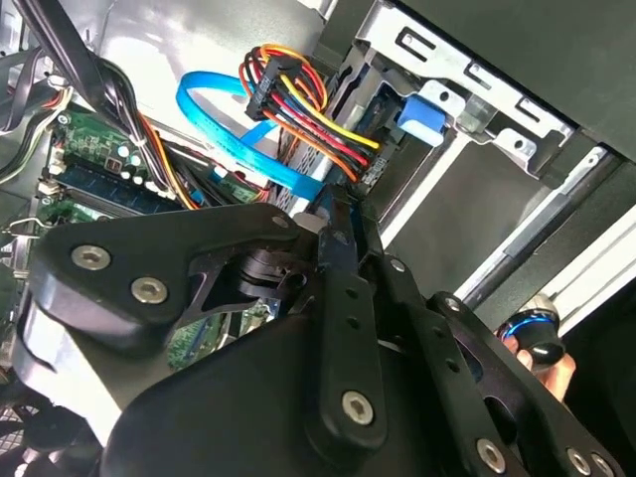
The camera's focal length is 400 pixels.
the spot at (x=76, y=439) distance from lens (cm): 31.7
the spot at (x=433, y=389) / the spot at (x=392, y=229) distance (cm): 10.1
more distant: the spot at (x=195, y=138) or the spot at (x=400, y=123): spot at (x=195, y=138)
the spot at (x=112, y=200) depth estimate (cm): 28.2
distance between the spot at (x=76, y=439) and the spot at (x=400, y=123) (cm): 35.2
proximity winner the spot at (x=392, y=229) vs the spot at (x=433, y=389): spot at (x=433, y=389)
